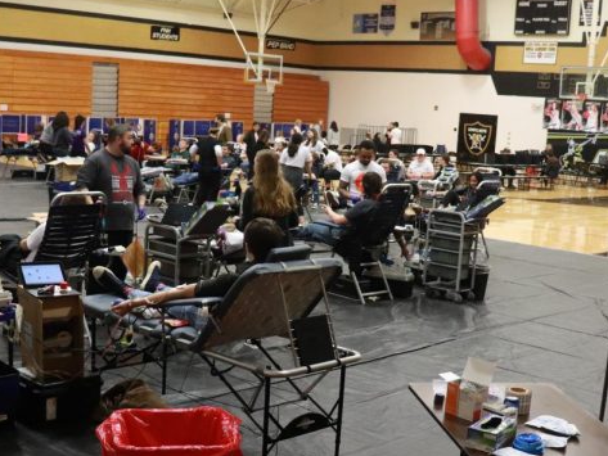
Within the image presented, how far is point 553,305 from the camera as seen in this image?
8469 mm

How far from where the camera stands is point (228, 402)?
5.14 meters

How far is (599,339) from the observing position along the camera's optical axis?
7.20 m

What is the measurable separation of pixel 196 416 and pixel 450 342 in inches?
135

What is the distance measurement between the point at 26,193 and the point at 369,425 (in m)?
11.6

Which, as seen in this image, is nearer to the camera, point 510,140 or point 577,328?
point 577,328

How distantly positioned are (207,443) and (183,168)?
477 inches

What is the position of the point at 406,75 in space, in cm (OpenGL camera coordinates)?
(318, 471, -2820)

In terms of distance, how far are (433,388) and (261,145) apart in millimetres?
13226

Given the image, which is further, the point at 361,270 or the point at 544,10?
the point at 544,10

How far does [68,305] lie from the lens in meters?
4.64

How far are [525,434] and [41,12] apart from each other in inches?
879

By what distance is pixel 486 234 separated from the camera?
13289 millimetres

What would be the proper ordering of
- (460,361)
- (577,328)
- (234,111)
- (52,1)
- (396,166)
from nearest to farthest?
(460,361) → (577,328) → (396,166) → (52,1) → (234,111)

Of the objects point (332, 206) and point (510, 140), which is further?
point (510, 140)

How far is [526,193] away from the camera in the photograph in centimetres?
2079

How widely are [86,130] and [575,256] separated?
14865mm

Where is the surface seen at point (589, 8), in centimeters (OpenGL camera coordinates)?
(727, 558, -2334)

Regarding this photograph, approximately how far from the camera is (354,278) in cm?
812

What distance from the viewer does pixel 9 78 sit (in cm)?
2287

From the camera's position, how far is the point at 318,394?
5.44 m

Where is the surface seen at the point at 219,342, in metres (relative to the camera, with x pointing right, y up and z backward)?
(-0.41, -0.55, -4.31)

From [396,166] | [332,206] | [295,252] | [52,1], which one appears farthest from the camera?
[52,1]
